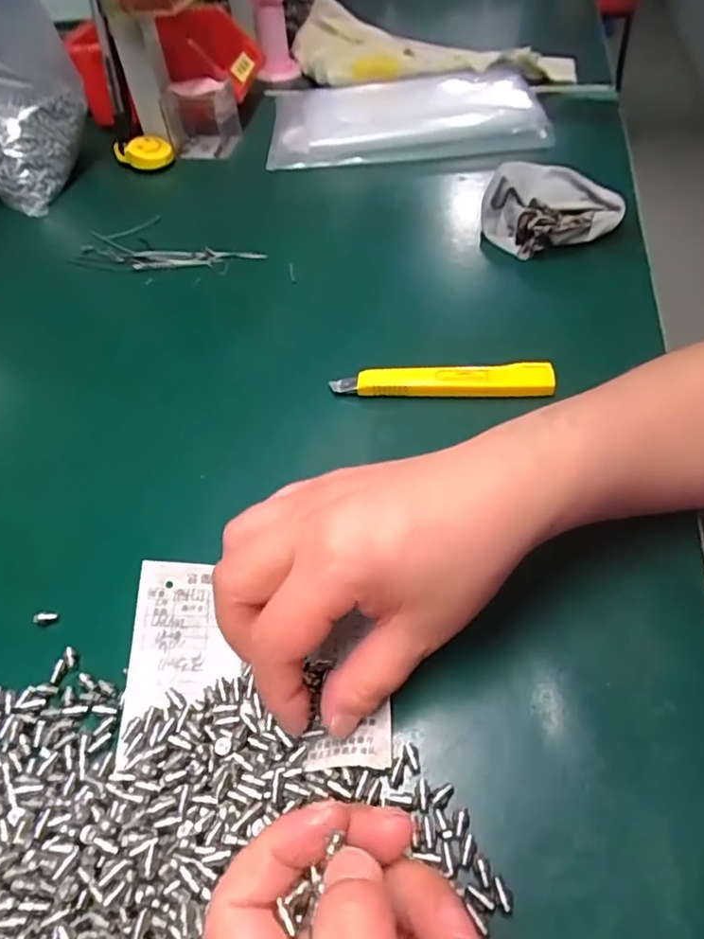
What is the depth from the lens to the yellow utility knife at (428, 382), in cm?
35.8
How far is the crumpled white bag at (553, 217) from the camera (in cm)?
46.4
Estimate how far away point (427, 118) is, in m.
0.607
